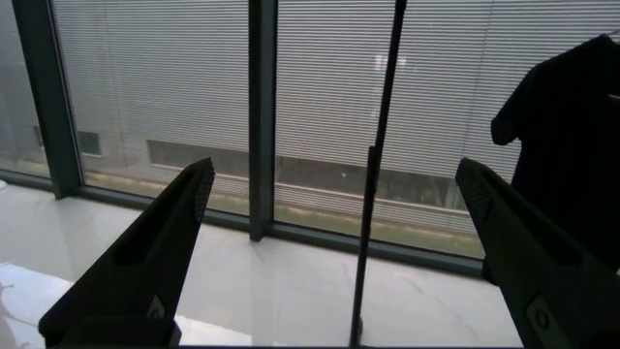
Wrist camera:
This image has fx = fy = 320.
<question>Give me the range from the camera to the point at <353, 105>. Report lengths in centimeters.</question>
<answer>157.5</answer>
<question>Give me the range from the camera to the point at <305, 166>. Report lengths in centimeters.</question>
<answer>174.9</answer>
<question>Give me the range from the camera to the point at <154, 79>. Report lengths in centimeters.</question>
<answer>185.1</answer>
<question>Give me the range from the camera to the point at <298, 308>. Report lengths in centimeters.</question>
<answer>128.3</answer>
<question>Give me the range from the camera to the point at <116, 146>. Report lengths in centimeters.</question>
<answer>207.4</answer>
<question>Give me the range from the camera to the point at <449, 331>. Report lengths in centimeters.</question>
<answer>120.7</answer>
